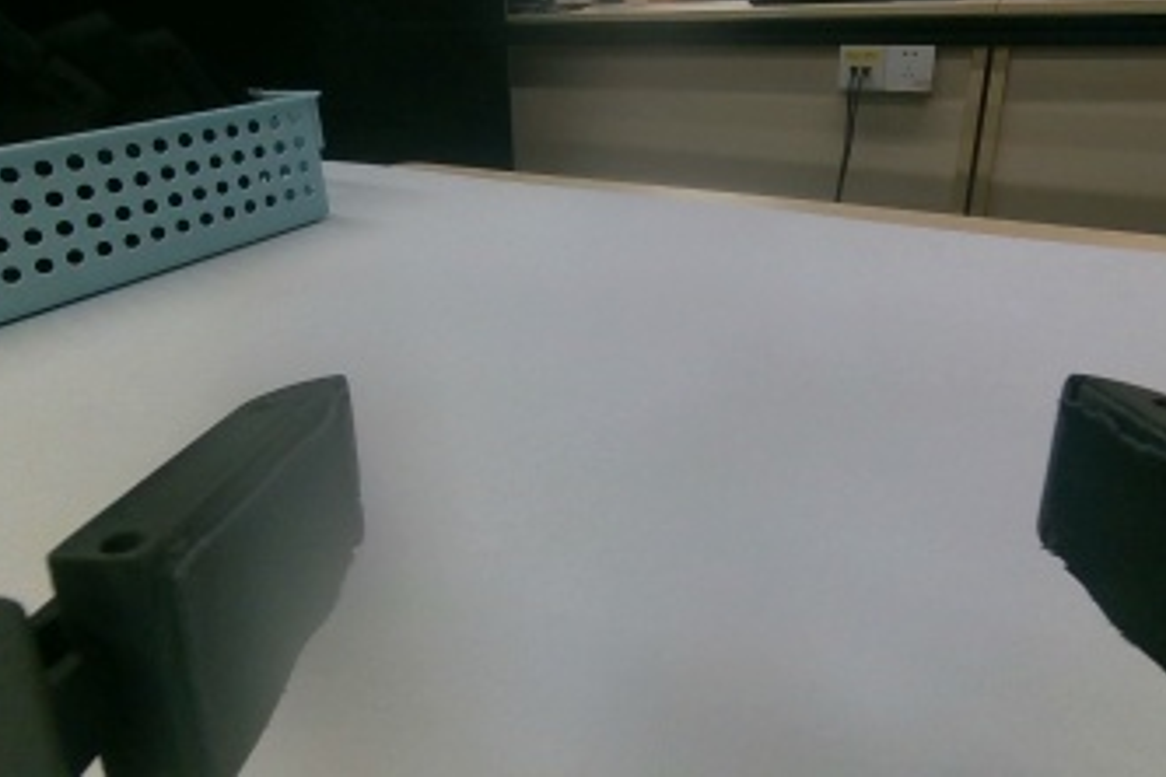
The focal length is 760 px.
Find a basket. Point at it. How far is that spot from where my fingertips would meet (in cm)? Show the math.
Where the fingertips would meet: at (692, 400), depth ≈ 11.2 cm
Basket: at (106, 222), depth ≈ 40.8 cm
Forward = object depth − fingertip depth = 40.8 − 11.2 = 29.6 cm
Right of the fingertips ≈ -29.3 cm
Down from the fingertips ≈ -7.9 cm
Distance = √(forward² + right² + down²) = √(29.6² + (-29.3)² + (-7.9)²) = 42.4 cm
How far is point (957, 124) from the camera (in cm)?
137.5
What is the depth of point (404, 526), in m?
0.23
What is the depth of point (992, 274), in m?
0.38
